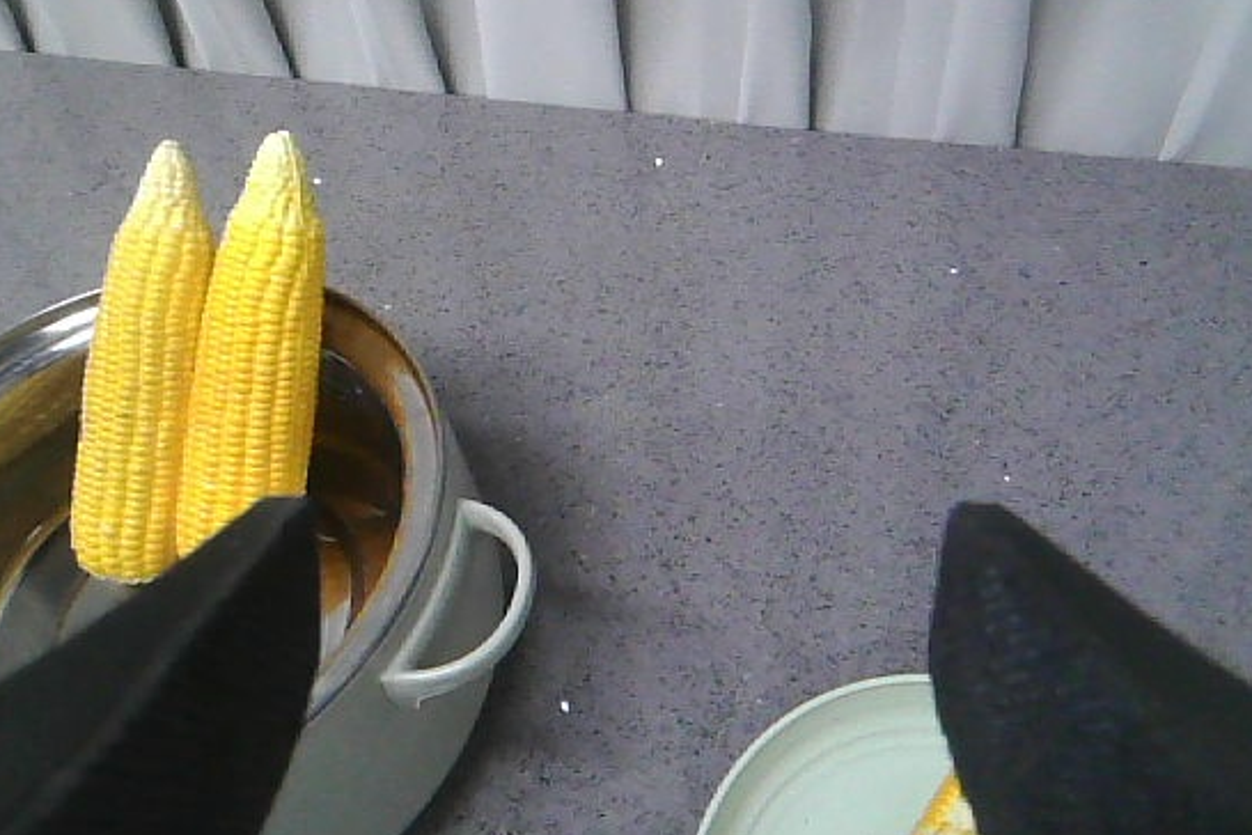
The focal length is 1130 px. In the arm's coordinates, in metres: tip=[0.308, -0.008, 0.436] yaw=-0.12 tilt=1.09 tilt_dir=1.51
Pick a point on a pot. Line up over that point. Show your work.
Pot: at (420, 622)
Going straight down, the gripper lands: below the image
Gap right in the image ≈ -0.097 m
Gap up in the image ≈ 0.113 m
Image right, in the arm's axes = (cos(yaw), sin(yaw)) = (cos(-0.12), sin(-0.12)) = (0.993, -0.120)
Image up, in the arm's axes = (-sin(yaw), cos(yaw)) = (0.120, 0.993)
Move = gap right × image right + gap up × image up = -0.097 × (0.993, -0.120) + 0.113 × (0.120, 0.993) = (-0.083, 0.124) m
Goal = tip + move = (0.308, -0.008) + (-0.083, 0.124) = (0.225, 0.116) m
Length of the move = √((-0.083)² + 0.124²) = 0.149 m
Lined up already (within 0.02 m)? 0.149 ≥ 0.02, so no
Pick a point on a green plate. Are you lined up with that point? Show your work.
Green plate: at (824, 799)
Going straight down, the gripper lands: below the image
Gap right in the image ≈ 0.036 m
Gap up in the image ≈ 0.086 m
Image right, in the arm's axes = (cos(yaw), sin(yaw)) = (cos(-0.12), sin(-0.12)) = (0.993, -0.120)
Image up, in the arm's axes = (-sin(yaw), cos(yaw)) = (0.120, 0.993)
Move = gap right × image right + gap up × image up = 0.036 × (0.993, -0.120) + 0.086 × (0.120, 0.993) = (0.046, 0.081) m
Goal = tip + move = (0.308, -0.008) + (0.046, 0.081) = (0.354, 0.073) m
Length of the move = √(0.046² + 0.081²) = 0.093 m
Lined up (within 0.02 m)? 0.093 ≥ 0.02, so no
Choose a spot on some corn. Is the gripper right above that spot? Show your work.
Corn: at (141, 356)
Going straight down, the gripper lands: below the image
Gap right in the image ≈ -0.216 m
Gap up in the image ≈ 0.218 m
Image right, in the arm's axes = (cos(yaw), sin(yaw)) = (cos(-0.12), sin(-0.12)) = (0.993, -0.120)
Image up, in the arm's axes = (-sin(yaw), cos(yaw)) = (0.120, 0.993)
Move = gap right × image right + gap up × image up = -0.216 × (0.993, -0.120) + 0.218 × (0.120, 0.993) = (-0.188, 0.242) m
Goal = tip + move = (0.308, -0.008) + (-0.188, 0.242) = (0.120, 0.234) m
Length of the move = √((-0.188)² + 0.242²) = 0.306 m
Lined up (within 0.02 m)? 0.306 ≥ 0.02, so no
